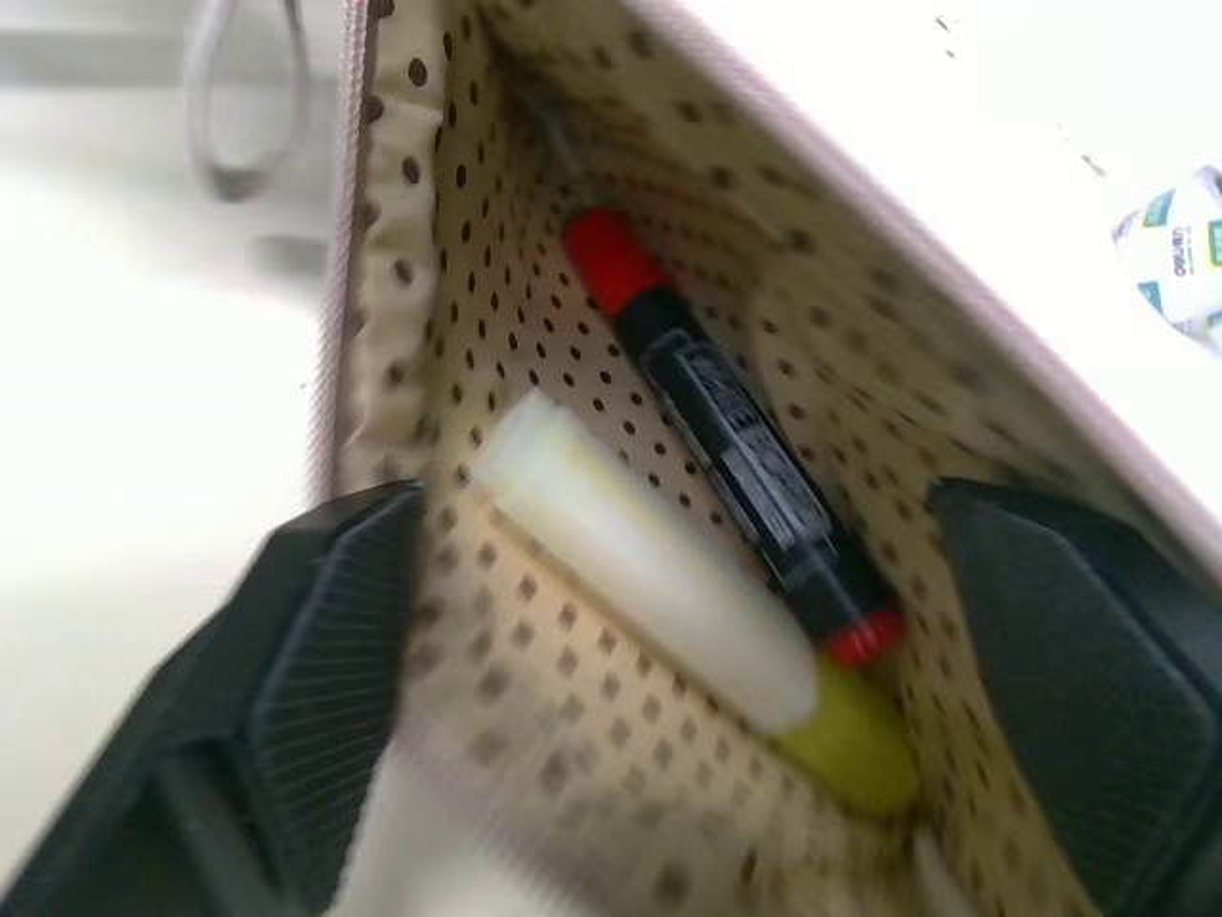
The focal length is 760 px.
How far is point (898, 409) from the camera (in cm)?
10.5
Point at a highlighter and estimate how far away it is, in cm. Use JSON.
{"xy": [640, 574], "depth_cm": 13.0}
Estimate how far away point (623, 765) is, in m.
0.110
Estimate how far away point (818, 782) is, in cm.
13.0
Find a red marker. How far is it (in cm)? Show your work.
Position in the image: (737, 447)
Edges: (586, 208), (877, 655)
Apparent size = √((877 - 586)² + (655 - 208)²) = 533 px
Real size ≈ 9.9 cm
Distance from the camera = focal length × real size / apparent size = 760 × 9.9 / 533 = 14.1 cm
